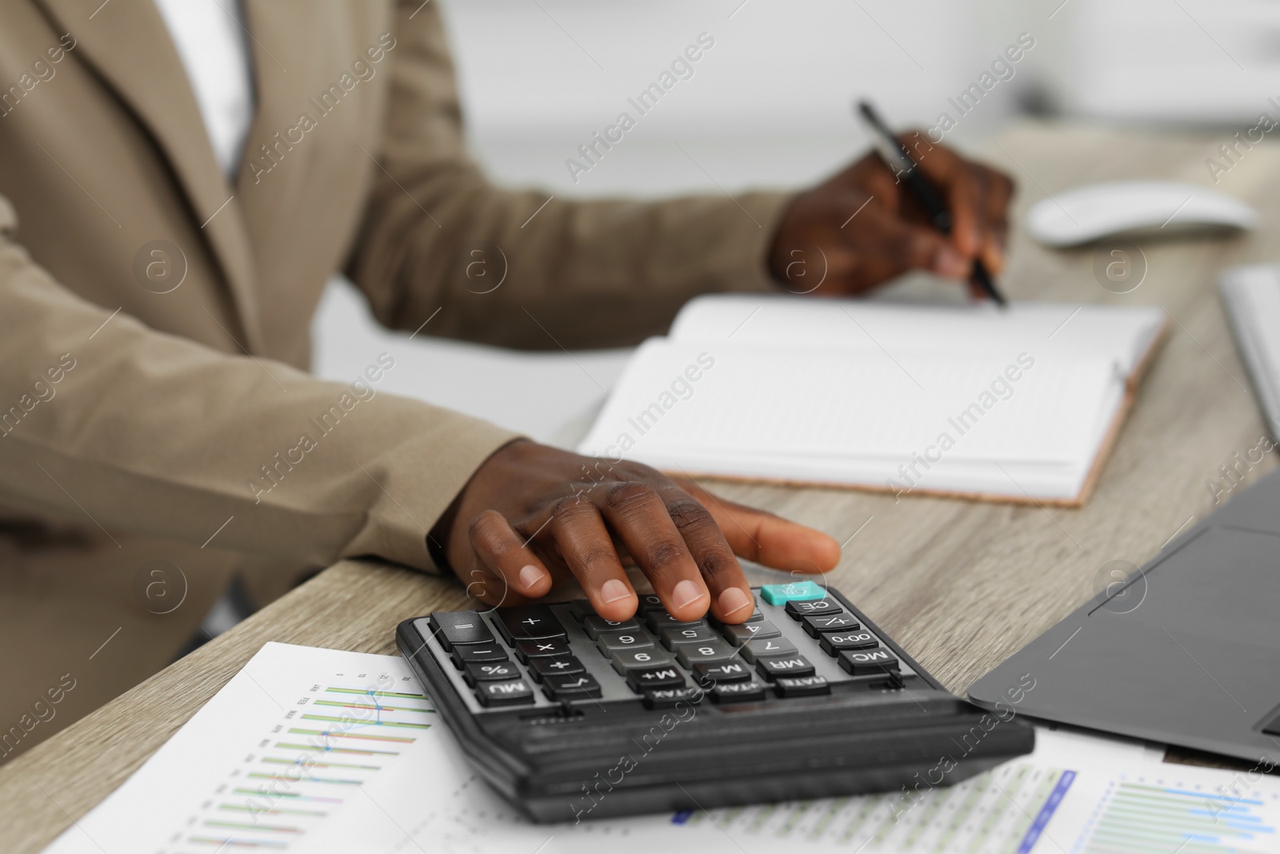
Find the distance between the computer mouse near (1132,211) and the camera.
Approx. 905 mm.
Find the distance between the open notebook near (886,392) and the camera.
Approx. 667 mm.
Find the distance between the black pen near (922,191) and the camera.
Approx. 796 mm.
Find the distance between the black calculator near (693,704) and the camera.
Approx. 483 mm.
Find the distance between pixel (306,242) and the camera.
Approx. 823 mm.
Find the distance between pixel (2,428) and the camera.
Approx. 606 mm.
